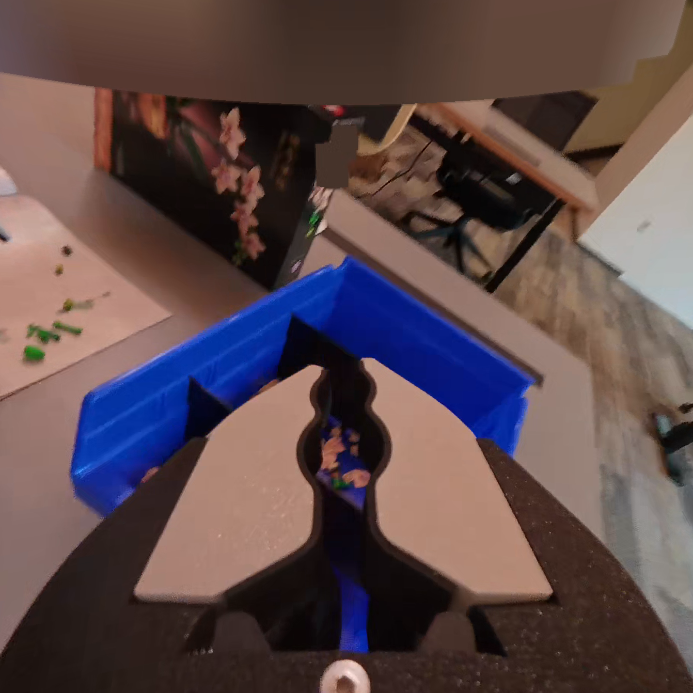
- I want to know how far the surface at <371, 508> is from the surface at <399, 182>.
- 349.3 centimeters
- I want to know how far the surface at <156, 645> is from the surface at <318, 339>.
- 30.8 centimeters
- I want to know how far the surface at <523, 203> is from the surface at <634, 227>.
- 321.0 centimeters
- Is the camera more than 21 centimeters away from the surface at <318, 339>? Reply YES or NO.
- YES
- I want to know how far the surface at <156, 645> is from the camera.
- 5.2 centimeters
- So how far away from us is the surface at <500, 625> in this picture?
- 5.5 centimeters
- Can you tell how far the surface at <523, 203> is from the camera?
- 173.4 centimeters
